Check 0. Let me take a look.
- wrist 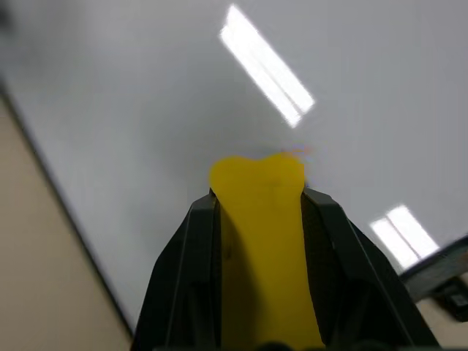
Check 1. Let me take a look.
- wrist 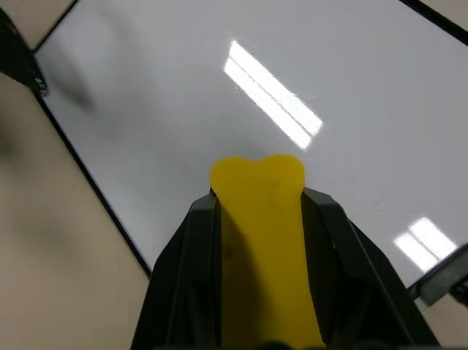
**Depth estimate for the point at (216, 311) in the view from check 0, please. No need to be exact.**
The camera is 7cm from the point at (216, 311) in the view from check 0.

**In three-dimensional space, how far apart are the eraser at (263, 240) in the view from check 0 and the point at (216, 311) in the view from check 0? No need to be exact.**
Roughly 3cm in a straight line.

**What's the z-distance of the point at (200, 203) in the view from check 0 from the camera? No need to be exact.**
I'd estimate 9cm.

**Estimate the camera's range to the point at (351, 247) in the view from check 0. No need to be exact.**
Around 7cm.

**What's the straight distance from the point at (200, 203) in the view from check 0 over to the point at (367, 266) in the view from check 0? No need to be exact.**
About 5cm.

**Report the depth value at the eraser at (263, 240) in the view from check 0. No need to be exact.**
9cm, roughly.

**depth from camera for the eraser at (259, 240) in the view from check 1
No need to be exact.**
Depth: 9cm.

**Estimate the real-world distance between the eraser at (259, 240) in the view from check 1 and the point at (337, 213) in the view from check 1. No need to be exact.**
They're about 3cm apart.

